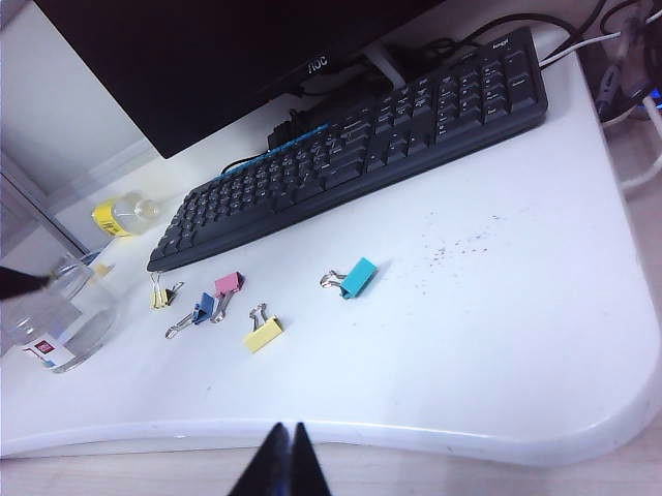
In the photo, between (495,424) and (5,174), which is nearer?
(495,424)

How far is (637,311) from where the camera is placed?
0.189m

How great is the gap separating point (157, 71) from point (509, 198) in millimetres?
438

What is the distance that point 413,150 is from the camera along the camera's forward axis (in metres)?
0.376

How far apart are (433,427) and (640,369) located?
0.081 meters

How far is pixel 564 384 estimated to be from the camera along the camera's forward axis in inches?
7.20

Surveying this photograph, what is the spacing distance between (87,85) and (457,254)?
679mm

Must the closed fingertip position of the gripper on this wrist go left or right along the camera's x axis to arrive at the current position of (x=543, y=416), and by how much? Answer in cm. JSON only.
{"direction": "right", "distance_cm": 8.7}

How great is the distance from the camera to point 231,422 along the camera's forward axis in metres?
0.278

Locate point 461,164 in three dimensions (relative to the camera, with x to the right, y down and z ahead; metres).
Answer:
(0.094, -0.062, 0.357)

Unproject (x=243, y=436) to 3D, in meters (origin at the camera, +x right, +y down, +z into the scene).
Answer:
(-0.055, 0.111, 0.277)

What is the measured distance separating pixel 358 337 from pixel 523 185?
140 mm

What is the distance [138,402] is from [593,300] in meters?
0.312

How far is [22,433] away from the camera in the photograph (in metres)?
0.417

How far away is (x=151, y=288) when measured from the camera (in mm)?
523

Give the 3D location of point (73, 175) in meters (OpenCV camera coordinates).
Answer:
(-0.477, -0.129, 0.858)

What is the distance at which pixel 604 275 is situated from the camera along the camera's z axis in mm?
211

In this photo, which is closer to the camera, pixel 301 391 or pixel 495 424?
pixel 495 424

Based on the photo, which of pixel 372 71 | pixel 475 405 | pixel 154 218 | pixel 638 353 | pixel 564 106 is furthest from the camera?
pixel 154 218

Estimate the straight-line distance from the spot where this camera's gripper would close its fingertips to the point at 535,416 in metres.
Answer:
0.122

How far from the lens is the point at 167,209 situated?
759mm

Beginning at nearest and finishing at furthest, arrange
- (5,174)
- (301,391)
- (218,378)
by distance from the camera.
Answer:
(301,391) < (218,378) < (5,174)

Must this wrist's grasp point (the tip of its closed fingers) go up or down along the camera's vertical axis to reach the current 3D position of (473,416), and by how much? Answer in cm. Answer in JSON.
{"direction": "down", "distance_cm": 3.3}

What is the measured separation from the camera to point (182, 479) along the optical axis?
13.69 inches

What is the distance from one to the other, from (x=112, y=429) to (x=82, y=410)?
62mm

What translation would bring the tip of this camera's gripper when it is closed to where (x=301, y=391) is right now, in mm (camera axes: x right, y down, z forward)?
(-11, 44, 167)

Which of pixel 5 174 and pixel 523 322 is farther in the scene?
pixel 5 174
